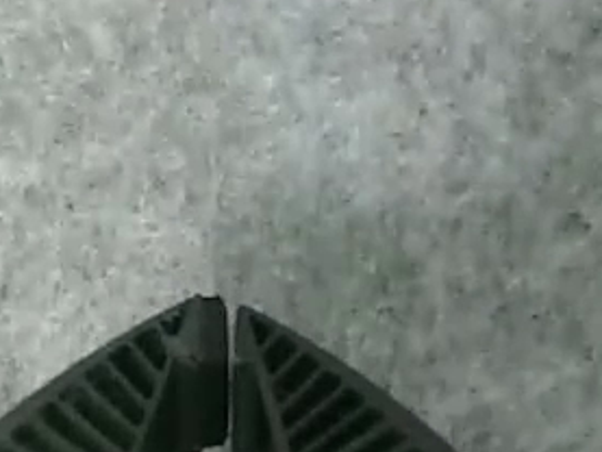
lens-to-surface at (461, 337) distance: 5.3 in
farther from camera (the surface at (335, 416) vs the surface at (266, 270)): the surface at (266, 270)
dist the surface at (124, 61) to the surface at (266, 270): 1.4 in
